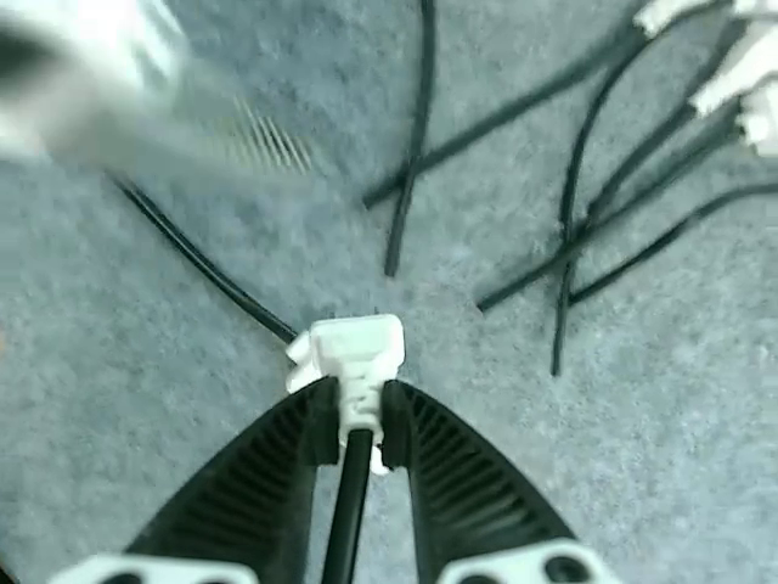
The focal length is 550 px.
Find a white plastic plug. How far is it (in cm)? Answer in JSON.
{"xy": [749, 63], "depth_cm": 21.8}
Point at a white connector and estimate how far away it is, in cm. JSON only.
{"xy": [658, 23], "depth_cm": 21.1}
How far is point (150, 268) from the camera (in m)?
0.202
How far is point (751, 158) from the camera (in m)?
0.229
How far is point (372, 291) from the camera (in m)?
0.213
